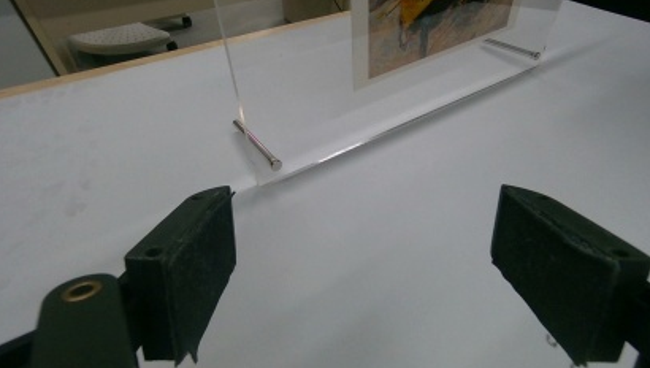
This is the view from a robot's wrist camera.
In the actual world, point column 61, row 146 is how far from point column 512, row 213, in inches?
approx 12.2 in
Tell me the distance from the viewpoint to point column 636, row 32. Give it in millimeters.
The camera is 427 mm from point column 636, row 32.
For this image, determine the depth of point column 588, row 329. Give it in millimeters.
Approximately 65 mm.
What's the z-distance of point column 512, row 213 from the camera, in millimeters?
Roughly 88 mm.
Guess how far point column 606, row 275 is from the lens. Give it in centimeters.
Looks like 6.2 cm.
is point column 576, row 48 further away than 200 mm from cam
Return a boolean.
True
